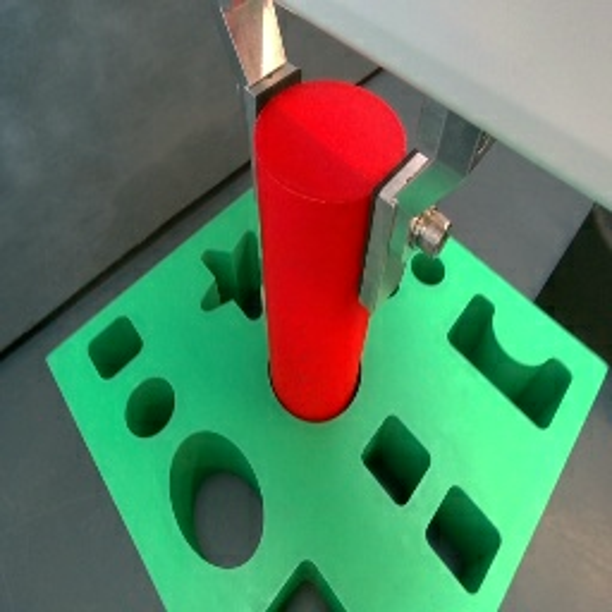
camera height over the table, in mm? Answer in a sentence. The camera is 234 mm above the table.
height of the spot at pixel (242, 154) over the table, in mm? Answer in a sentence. Relative to the table, the height of the spot at pixel (242, 154) is 17 mm.
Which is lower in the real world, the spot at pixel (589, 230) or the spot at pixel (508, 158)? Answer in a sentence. Of the spot at pixel (589, 230) and the spot at pixel (508, 158), the spot at pixel (508, 158) is lower.
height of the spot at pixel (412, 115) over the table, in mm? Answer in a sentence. The spot at pixel (412, 115) is 0 mm above the table.
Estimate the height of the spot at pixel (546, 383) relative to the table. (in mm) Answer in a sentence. Relative to the table, the height of the spot at pixel (546, 383) is 34 mm.
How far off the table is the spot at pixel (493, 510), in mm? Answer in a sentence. The spot at pixel (493, 510) is 50 mm above the table.
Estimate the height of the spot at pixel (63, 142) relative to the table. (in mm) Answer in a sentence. Measured up from the table, the spot at pixel (63, 142) is at 65 mm.
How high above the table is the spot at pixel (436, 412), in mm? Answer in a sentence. Measured up from the table, the spot at pixel (436, 412) is at 49 mm.
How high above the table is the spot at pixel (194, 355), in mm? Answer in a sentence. The spot at pixel (194, 355) is 48 mm above the table.
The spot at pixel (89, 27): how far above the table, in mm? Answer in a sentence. The spot at pixel (89, 27) is 99 mm above the table.
